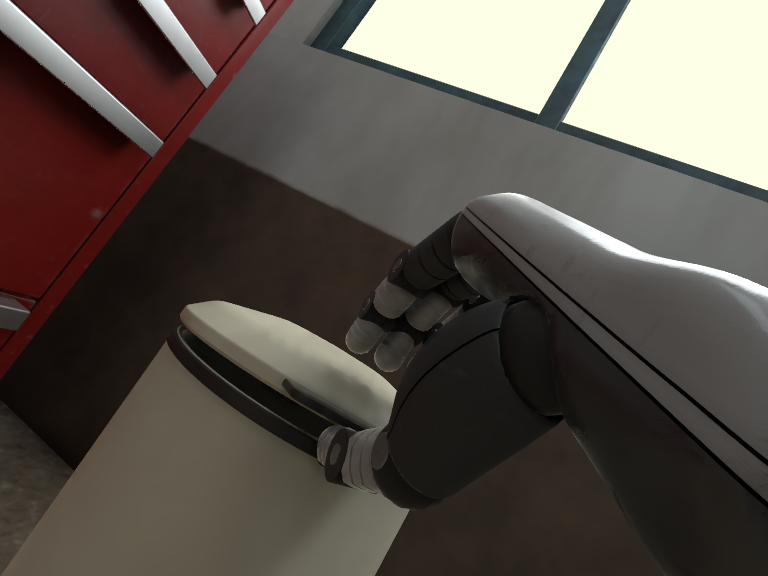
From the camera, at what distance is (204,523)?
212mm

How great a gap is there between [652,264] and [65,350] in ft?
2.945

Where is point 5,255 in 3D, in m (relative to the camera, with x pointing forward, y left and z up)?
(0.405, 0.397, 0.034)

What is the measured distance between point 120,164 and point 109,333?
1.232 ft

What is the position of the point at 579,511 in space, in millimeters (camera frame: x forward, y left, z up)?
(500, -253, -289)

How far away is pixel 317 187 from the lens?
0.716 meters

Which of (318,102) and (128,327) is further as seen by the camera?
(318,102)

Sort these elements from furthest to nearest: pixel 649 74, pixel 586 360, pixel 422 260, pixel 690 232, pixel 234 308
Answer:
pixel 649 74, pixel 690 232, pixel 234 308, pixel 422 260, pixel 586 360

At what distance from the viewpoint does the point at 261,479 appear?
0.218 metres

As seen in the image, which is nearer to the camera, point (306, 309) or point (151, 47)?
point (151, 47)

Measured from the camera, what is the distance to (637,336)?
0.077 meters

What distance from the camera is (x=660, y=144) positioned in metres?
0.696

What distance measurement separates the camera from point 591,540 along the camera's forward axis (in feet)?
1.602

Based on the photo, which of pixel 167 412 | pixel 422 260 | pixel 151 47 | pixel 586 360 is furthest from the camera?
pixel 151 47

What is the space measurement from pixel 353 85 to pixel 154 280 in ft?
1.768

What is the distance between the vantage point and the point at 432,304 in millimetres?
244

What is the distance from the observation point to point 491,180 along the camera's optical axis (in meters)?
0.661

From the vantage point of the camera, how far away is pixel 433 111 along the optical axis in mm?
723

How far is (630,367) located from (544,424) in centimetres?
3.4

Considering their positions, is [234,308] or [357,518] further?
[234,308]

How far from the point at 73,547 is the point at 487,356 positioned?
272 millimetres

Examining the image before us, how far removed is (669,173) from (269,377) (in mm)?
689

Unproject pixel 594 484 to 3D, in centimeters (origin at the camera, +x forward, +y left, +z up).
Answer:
(50.6, -27.6, -25.7)
